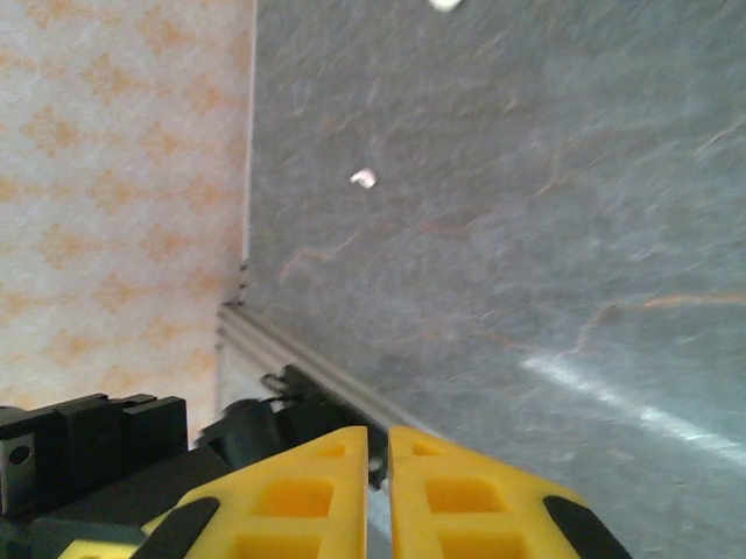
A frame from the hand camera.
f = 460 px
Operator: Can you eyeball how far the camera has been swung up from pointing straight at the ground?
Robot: 48°
